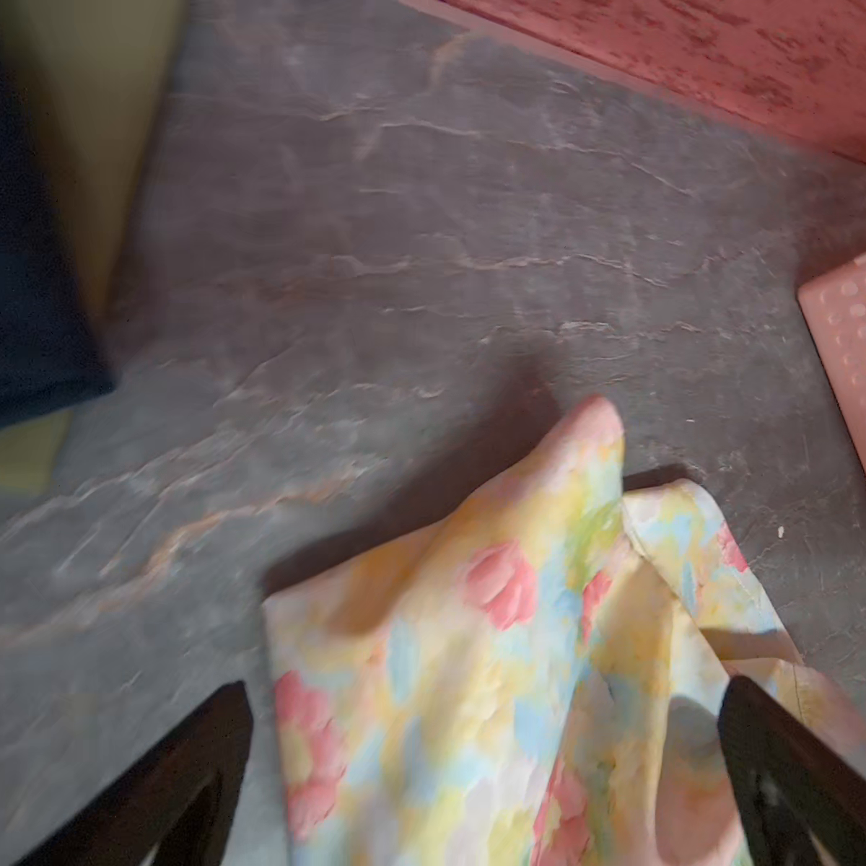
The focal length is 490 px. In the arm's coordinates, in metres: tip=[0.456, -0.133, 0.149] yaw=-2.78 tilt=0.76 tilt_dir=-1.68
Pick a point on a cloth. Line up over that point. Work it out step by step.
Cloth: at (506, 665)
Spot straight below the gripper: (381, 619)
Offset right in the image ≈ 0.045 m
Offset up in the image ≈ -0.017 m
Image right, in the arm's axes = (cos(yaw), sin(yaw)) = (cos(-2.78), sin(-2.78)) = (-0.935, -0.354)
Image up, in the arm's axes = (-sin(yaw), cos(yaw)) = (0.354, -0.935)
Move = offset right · image right + offset up · image up = 0.045 · (-0.935, -0.354) + (-0.017) · (0.354, -0.935) = (-0.048, 0.000) m
New position = tip + move = (0.456, -0.133) + (-0.048, 0.000) = (0.408, -0.133) m
Distance to move = √((-0.048)² + 0.000²) = 0.048 m
Lined up to begin with (within 0.02 m)? 0.048 ≥ 0.02, so no
